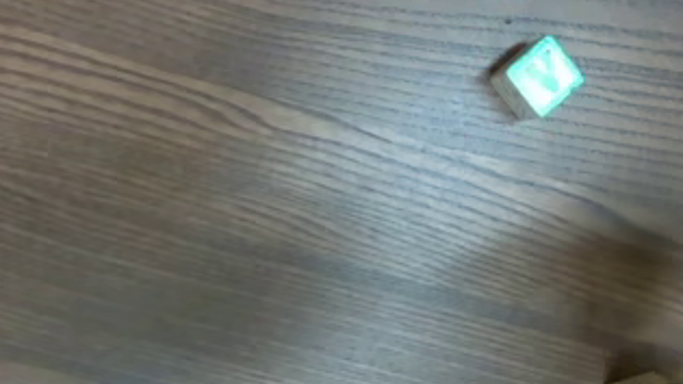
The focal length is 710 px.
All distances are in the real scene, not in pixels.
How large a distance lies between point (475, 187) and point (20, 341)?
9.64 inches

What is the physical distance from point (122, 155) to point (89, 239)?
0.148ft

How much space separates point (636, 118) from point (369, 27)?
15.2 cm

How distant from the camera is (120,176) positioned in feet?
1.181

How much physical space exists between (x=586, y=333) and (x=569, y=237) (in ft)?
0.182

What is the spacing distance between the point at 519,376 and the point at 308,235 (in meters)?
0.140

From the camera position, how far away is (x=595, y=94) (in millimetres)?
374

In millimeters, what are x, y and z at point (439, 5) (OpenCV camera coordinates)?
(51, -94, 366)

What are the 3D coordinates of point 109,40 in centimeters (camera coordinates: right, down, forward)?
(-11.1, -7.2, 35.7)

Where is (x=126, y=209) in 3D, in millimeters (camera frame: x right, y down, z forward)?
(-106, 9, 361)

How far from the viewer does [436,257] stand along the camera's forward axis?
372 millimetres

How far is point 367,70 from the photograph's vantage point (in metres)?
0.365

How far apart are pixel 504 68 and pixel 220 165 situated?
0.151m

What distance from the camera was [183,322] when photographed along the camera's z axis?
0.365 m

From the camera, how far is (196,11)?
0.359 metres

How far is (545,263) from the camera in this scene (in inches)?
14.82

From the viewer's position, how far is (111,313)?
363 mm

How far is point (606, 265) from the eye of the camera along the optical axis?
0.379 meters
